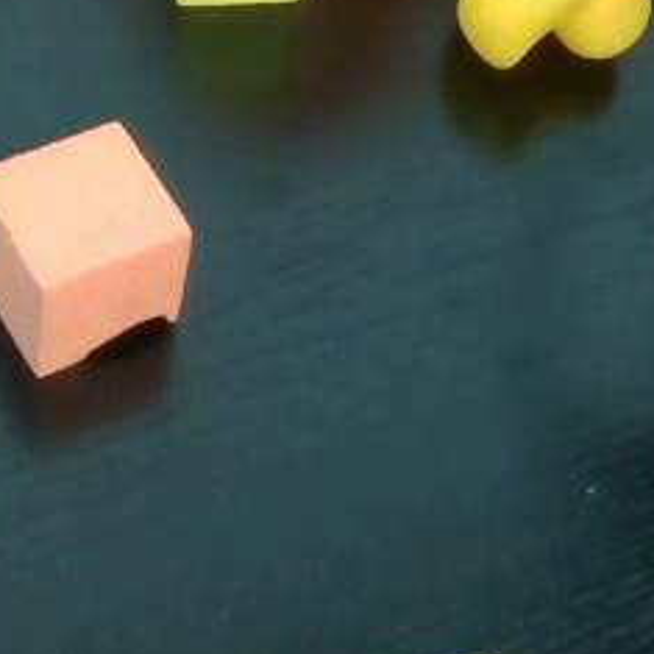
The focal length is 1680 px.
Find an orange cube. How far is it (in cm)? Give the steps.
Position in the image: (76, 229)
Edge pixels: (37, 148), (119, 333)
Apparent size = √((119 - 37)² + (333 - 148)²) = 202 px
True size ≈ 4.7 cm
Distance = focal length · true size / apparent size = 1680 · 4.7 / 202 = 39.1 cm
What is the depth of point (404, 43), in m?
0.481
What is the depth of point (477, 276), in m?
0.432
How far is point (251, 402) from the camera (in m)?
0.394
